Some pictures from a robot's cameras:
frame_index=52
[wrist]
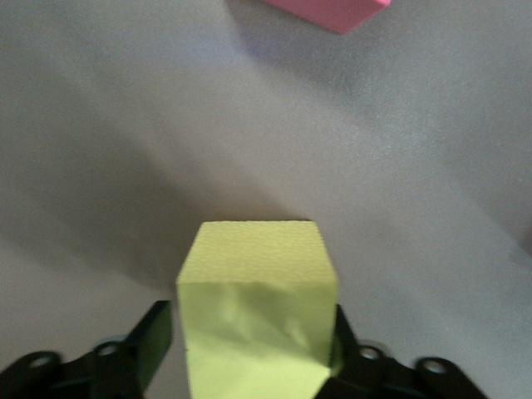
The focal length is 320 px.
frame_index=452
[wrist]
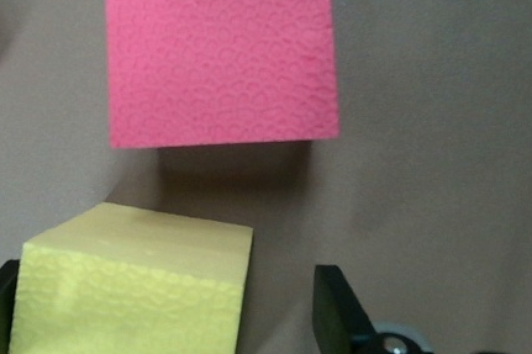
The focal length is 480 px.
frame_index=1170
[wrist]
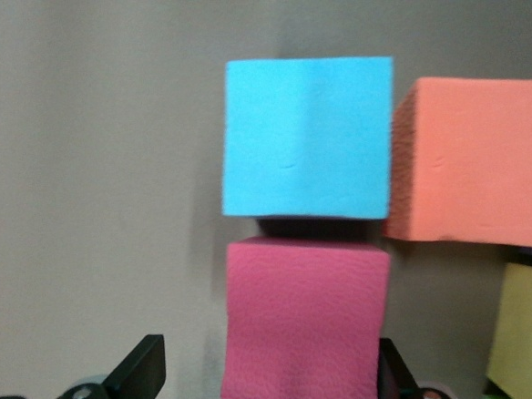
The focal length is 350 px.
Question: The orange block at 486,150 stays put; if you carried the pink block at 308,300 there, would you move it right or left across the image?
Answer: right

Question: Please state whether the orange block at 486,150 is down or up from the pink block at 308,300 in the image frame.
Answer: up

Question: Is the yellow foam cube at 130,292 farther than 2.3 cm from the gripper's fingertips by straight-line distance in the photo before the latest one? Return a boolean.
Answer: true

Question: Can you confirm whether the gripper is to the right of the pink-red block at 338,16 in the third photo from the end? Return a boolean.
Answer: false

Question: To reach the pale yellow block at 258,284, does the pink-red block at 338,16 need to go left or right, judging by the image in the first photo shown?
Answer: left

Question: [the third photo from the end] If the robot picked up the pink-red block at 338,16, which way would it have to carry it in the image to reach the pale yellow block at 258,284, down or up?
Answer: down

